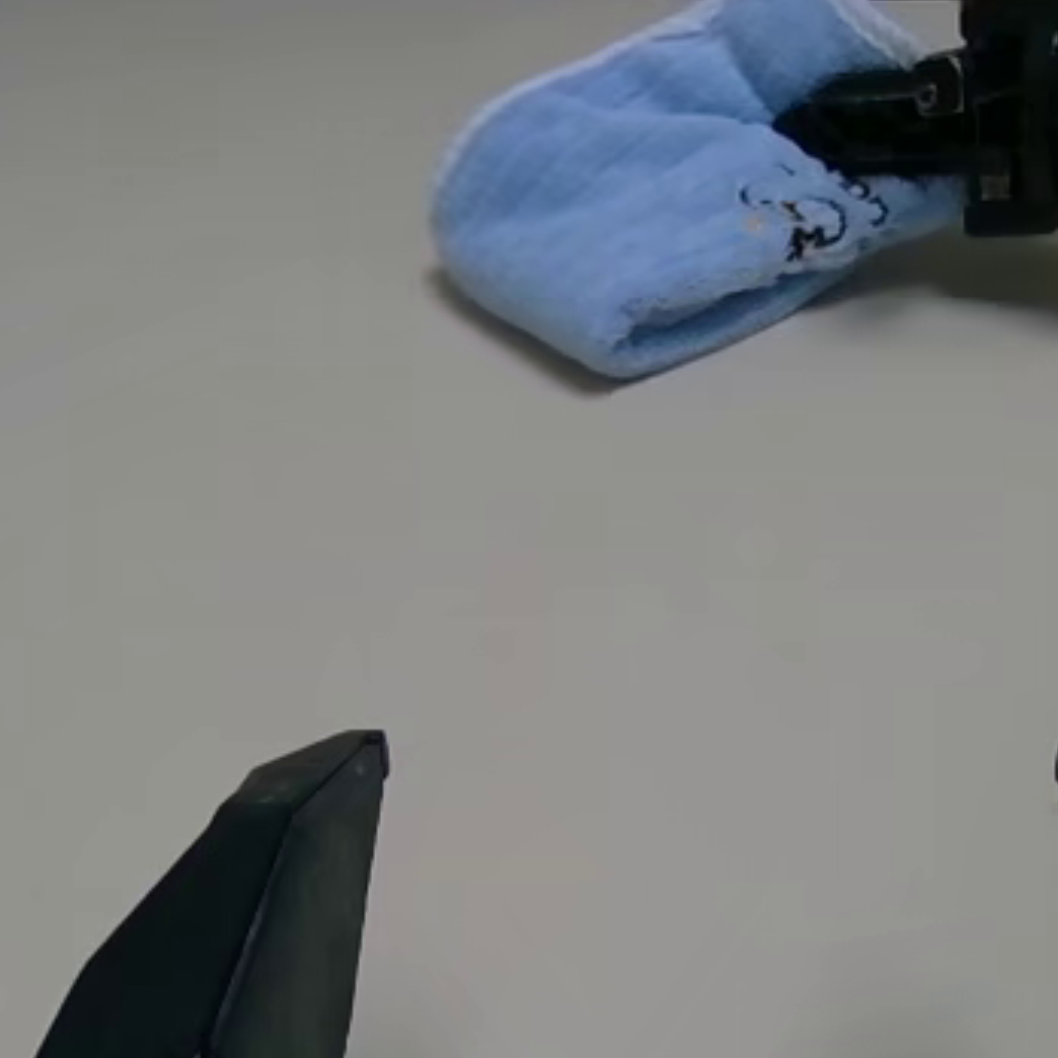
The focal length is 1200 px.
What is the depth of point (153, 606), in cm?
27.7
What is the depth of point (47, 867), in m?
0.220
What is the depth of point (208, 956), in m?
0.082
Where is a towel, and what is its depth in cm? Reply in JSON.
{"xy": [624, 211], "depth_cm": 34.1}
